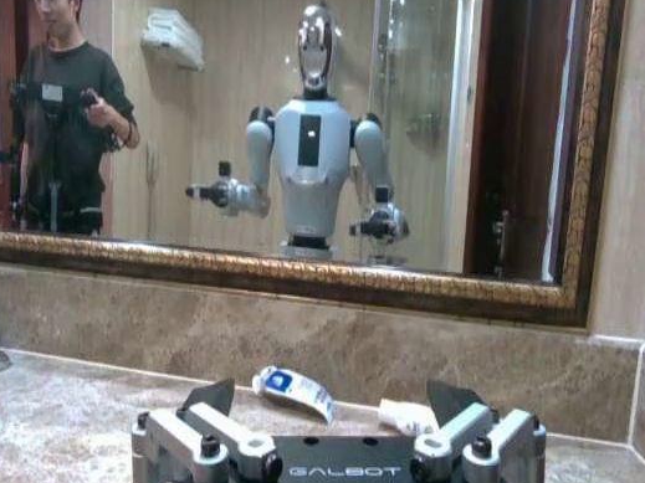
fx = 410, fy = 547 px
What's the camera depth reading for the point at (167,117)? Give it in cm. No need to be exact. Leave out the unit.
260
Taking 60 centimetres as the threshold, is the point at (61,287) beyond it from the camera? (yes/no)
yes
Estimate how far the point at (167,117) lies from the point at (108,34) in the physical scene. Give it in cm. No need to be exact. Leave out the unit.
53
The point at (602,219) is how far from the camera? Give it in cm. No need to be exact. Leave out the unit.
62
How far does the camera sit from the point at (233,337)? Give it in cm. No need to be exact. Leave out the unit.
70
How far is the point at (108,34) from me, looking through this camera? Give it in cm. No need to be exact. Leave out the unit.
213
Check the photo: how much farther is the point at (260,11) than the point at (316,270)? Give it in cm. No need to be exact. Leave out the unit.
191
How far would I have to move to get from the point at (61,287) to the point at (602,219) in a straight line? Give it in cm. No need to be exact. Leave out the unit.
92
